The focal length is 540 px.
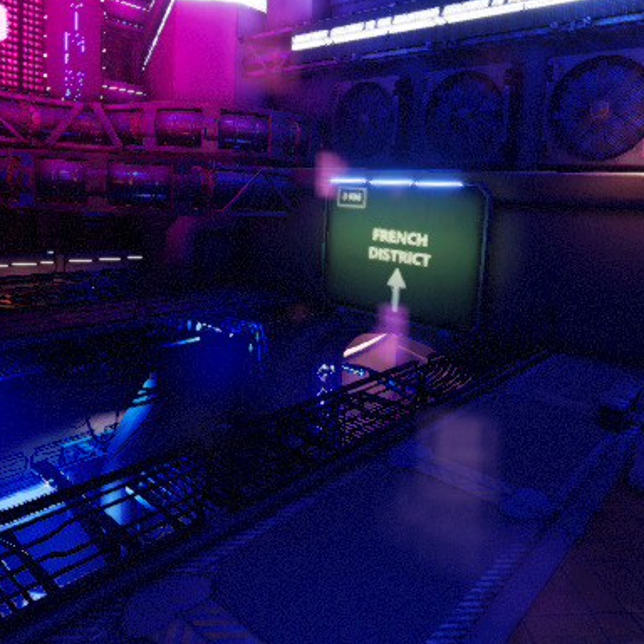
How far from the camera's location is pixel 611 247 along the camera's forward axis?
16.2 metres

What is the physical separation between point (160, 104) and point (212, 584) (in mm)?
21340

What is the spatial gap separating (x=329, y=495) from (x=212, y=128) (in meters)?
18.5

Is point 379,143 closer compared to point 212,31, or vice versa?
point 379,143

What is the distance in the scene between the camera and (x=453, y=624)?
21.7ft

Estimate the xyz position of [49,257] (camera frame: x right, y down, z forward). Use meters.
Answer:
(-13.98, -3.55, 28.45)

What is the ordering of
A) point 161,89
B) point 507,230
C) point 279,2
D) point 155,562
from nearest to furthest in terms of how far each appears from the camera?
point 155,562 < point 507,230 < point 279,2 < point 161,89

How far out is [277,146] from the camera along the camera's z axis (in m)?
24.1

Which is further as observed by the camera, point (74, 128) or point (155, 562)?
point (74, 128)

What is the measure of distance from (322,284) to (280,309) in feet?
7.19

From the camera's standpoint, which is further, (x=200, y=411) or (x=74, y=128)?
(x=200, y=411)

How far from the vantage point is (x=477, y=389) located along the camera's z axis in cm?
1354

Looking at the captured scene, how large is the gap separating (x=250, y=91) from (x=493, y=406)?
913 inches

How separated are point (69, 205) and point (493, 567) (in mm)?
18639

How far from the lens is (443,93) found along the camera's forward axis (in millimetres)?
21527

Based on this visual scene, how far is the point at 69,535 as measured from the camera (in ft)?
90.9

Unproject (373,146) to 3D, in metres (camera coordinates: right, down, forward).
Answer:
(2.49, -8.53, 24.82)

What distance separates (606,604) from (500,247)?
13731 millimetres

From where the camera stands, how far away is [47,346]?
1745 centimetres

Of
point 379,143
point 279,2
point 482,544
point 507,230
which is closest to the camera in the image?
point 482,544

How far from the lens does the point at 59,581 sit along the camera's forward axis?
87.4 ft

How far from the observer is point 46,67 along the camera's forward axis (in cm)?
2512

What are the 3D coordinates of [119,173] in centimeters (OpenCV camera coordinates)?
(-749, -564, 1991)
